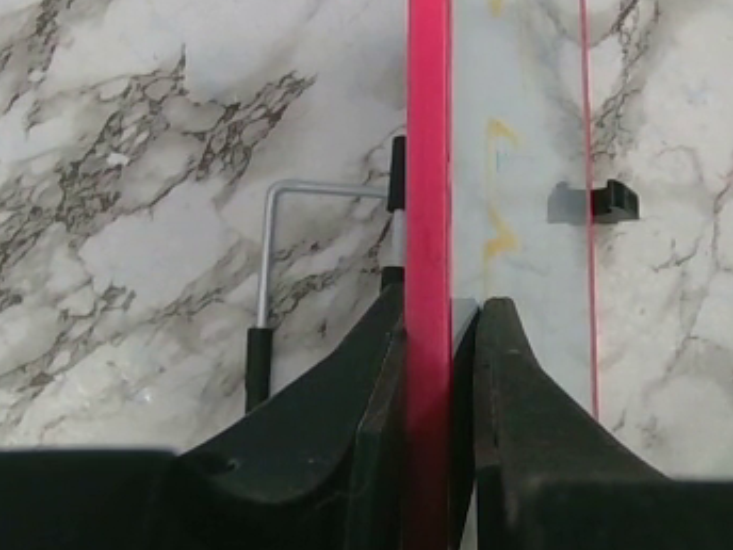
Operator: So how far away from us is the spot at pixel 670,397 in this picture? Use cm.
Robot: I'd say 40.3 cm.
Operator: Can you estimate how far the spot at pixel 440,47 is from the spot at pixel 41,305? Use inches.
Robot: ~10.8 in
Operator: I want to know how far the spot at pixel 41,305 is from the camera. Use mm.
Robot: It's 352 mm away.
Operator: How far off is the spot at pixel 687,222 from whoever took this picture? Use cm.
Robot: Roughly 41.5 cm from the viewpoint.
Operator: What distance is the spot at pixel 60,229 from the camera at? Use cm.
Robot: I'd say 35.6 cm.
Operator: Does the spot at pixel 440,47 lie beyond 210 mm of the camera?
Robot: no
